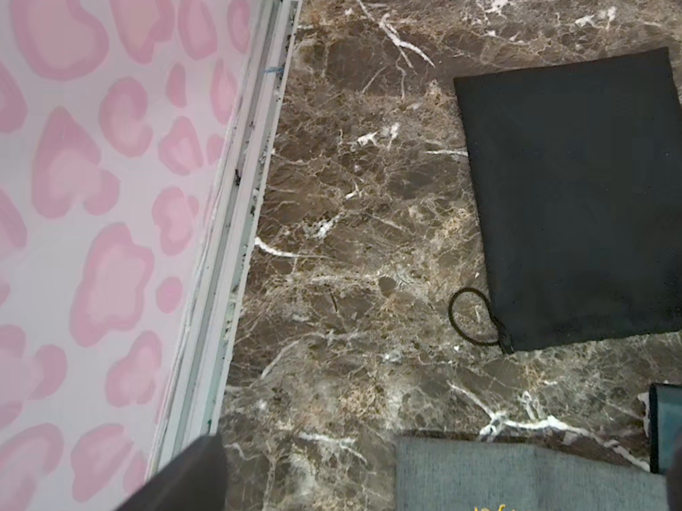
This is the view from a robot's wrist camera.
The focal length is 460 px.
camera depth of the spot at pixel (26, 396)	14.8 in.
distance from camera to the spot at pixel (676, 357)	13.3 in.
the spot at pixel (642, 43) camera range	15.1 in.
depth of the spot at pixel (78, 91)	14.4 in.
